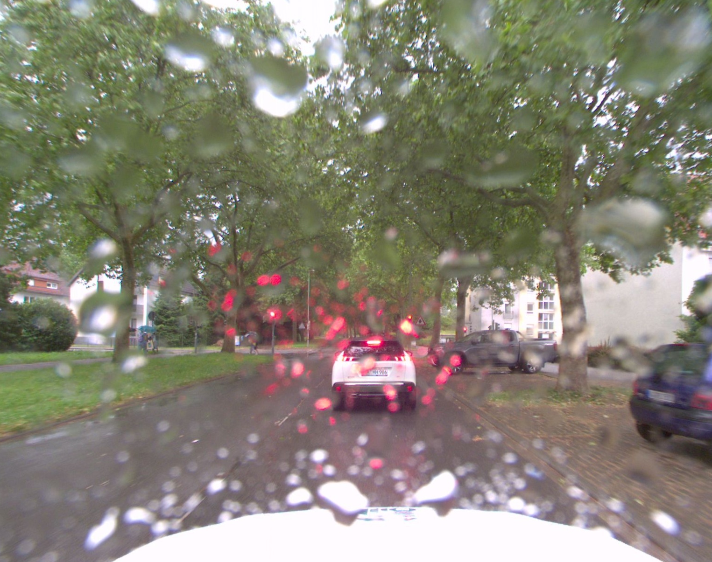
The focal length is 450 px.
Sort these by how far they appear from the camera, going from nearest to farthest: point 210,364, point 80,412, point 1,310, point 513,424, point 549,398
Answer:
point 513,424 → point 80,412 → point 549,398 → point 210,364 → point 1,310

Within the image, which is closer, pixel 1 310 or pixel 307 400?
pixel 307 400

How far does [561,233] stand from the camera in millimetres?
10503

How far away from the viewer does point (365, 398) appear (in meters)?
8.79

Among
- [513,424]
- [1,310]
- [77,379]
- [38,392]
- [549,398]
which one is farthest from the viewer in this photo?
[1,310]

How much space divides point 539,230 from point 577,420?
8.75 m

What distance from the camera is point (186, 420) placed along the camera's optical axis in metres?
8.25

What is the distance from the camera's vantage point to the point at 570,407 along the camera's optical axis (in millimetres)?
8905

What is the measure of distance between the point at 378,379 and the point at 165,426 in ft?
12.9

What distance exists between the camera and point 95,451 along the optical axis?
5989 mm

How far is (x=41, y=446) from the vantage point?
21.4 feet

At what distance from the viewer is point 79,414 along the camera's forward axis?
8.59 meters

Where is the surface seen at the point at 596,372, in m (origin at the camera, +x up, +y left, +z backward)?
(-3.54, -9.42, -17.04)

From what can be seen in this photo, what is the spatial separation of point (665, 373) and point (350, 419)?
517 cm

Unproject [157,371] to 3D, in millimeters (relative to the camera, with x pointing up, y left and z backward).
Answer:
(-3219, 6996, -16047)

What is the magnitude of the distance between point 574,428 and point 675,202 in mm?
3572

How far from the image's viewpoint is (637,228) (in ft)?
47.8

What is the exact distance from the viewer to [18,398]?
9.17m

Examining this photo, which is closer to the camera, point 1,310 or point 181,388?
point 181,388

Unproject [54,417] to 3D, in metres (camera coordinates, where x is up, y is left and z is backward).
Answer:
(-2.42, 5.34, -8.03)

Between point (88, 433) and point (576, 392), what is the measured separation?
969 centimetres

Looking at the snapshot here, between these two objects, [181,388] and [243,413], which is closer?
[243,413]

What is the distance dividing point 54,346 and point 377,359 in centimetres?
3276
